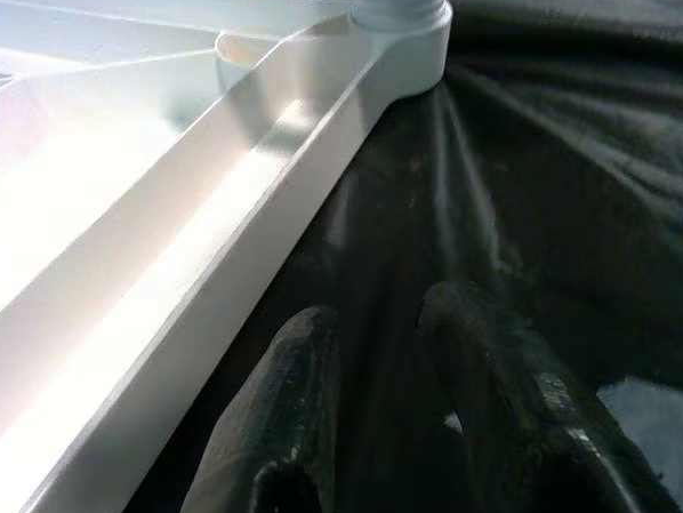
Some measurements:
depth of pixel 328,296
Report lengths in cm.
15.1cm.
depth of pixel 199,242
Report lengths in cm.
17.0cm.
depth of pixel 626,213
Report lengths in cm.
16.5cm.
depth of pixel 370,272
Report lengths in cm.
15.7cm.
